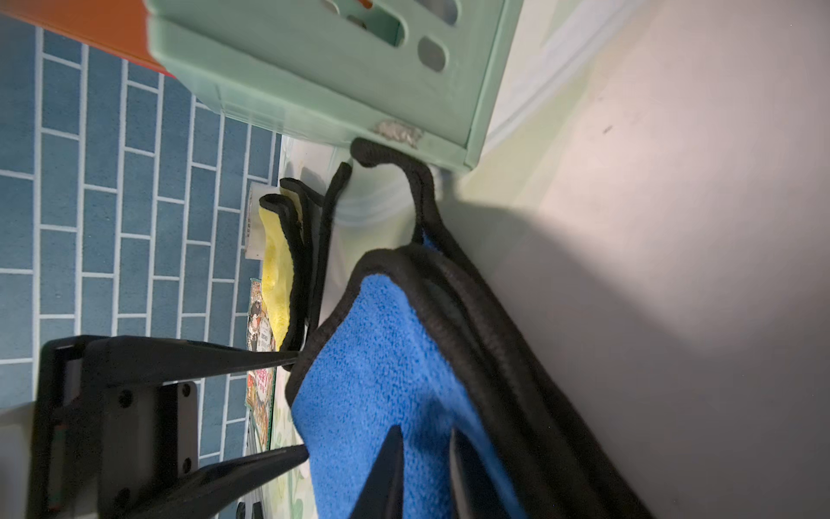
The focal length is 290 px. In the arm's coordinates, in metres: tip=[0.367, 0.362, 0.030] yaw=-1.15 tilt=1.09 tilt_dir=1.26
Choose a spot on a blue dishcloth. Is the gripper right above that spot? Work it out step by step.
Blue dishcloth: at (378, 381)
Going straight down, the gripper lands at: (420, 435)
Offset right in the image ≈ -0.020 m
Offset up in the image ≈ 0.013 m
Image right, in the arm's axes = (cos(yaw), sin(yaw)) = (cos(-1.15), sin(-1.15)) = (0.408, -0.913)
Image up, in the arm's axes = (-sin(yaw), cos(yaw)) = (0.913, 0.408)
Move = offset right × image right + offset up × image up = -0.020 × (0.408, -0.913) + 0.013 × (0.913, 0.408) = (0.004, 0.024) m
New position = tip + move = (0.367, 0.362) + (0.004, 0.024) = (0.371, 0.386) m
Length of the move = √(0.004² + 0.024²) = 0.024 m
Lined up (within 0.02 m)? 0.024 ≥ 0.02, so no
